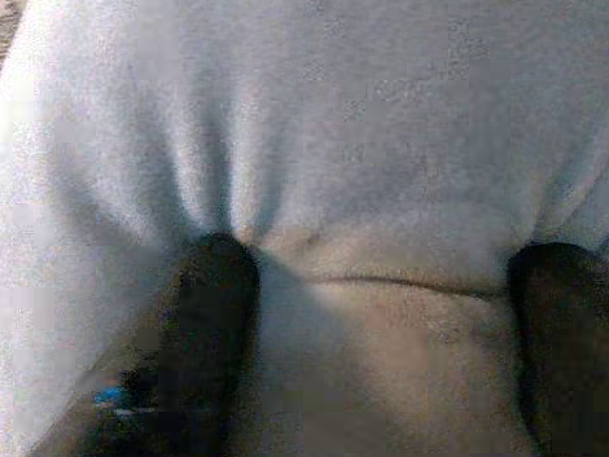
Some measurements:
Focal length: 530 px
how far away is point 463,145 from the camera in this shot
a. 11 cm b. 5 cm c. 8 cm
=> c.
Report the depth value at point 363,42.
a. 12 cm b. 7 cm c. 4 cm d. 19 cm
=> b.
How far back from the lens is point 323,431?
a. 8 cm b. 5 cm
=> a.
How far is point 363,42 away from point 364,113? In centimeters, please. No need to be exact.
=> 1 cm
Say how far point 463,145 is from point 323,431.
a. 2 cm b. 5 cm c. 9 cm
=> b.
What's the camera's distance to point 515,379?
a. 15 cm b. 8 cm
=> b.
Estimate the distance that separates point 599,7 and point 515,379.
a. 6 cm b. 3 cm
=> a.
